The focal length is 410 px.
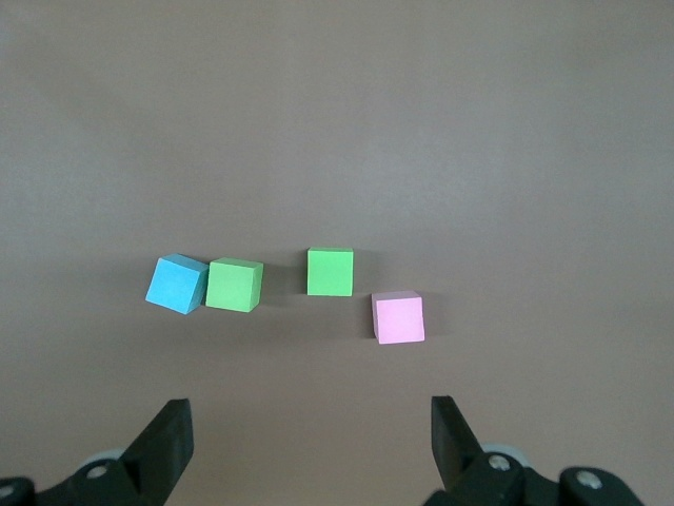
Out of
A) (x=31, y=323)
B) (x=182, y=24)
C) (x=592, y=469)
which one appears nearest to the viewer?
(x=592, y=469)

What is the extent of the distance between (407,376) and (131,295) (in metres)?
0.43

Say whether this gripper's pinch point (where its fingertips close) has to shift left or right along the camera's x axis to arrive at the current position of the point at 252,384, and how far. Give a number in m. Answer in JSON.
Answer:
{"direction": "left", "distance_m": 0.121}

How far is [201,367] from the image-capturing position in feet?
2.01

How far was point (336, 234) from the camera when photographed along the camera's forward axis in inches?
23.45

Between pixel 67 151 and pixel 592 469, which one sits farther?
pixel 67 151

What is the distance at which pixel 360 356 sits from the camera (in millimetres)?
613

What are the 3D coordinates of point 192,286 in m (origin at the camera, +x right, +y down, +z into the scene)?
(-0.196, 0.042, 0.541)

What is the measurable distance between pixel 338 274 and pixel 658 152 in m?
0.50

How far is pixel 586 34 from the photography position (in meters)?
0.57

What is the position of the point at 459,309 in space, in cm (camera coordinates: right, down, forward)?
(17.9, 8.1, 60.6)

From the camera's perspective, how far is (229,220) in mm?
593

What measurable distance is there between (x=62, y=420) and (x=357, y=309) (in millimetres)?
484

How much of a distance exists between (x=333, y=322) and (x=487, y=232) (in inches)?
10.29

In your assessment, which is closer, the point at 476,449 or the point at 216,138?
the point at 476,449

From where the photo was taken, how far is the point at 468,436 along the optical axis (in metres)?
0.12

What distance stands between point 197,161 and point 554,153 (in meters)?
0.52

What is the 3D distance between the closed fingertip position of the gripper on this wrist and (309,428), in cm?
50.4

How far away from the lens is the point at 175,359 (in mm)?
611

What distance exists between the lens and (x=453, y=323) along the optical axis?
608 millimetres

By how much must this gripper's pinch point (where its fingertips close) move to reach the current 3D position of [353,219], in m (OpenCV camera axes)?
(0.031, -0.110, 0.430)

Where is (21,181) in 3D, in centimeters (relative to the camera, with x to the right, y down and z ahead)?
(-46.2, -10.6, 58.6)

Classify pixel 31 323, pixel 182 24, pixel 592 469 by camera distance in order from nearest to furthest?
pixel 592 469
pixel 182 24
pixel 31 323

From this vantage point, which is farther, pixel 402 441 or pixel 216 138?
pixel 402 441

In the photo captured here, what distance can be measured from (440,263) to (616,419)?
368 mm

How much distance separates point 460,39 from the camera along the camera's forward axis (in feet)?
1.87

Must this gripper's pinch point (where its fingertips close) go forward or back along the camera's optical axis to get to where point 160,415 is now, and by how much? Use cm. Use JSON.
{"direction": "back", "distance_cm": 2.4}
